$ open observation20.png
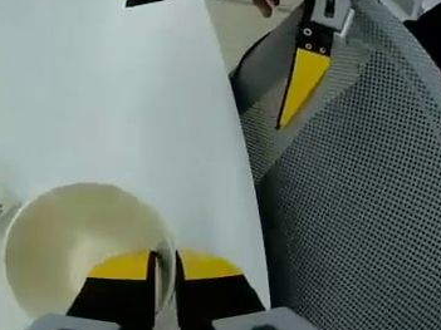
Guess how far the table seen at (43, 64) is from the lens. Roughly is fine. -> 23 cm
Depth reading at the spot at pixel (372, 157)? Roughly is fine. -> 21 cm
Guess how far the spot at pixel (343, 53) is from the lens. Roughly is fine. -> 22 cm
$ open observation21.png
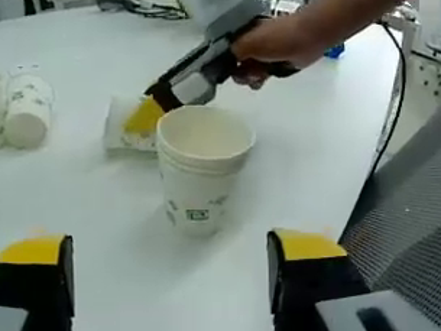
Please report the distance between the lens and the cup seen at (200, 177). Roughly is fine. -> 21 cm
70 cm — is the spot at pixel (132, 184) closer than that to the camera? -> yes
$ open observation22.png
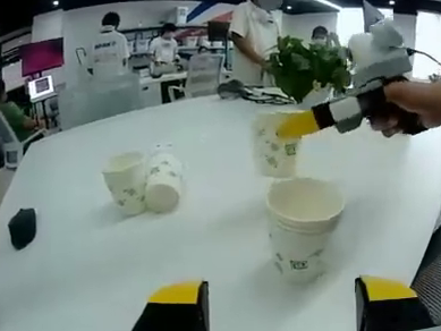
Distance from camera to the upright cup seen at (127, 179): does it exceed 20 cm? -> yes
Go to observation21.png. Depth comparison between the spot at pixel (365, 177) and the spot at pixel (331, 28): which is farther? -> the spot at pixel (365, 177)
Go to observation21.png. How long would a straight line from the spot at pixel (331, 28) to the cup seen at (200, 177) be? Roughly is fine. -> 19 cm
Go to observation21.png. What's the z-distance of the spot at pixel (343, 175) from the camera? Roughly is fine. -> 37 cm
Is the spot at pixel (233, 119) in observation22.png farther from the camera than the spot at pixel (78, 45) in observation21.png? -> yes
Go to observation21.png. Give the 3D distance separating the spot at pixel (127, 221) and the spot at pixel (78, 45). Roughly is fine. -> 57 cm
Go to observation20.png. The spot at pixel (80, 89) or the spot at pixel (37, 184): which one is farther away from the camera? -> the spot at pixel (80, 89)
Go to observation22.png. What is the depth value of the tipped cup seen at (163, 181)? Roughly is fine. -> 35 cm
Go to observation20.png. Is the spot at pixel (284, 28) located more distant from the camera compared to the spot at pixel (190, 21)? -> no
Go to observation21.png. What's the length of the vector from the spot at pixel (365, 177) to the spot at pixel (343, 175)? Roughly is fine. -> 3 cm
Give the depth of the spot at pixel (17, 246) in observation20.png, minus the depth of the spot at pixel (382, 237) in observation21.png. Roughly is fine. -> -20 cm
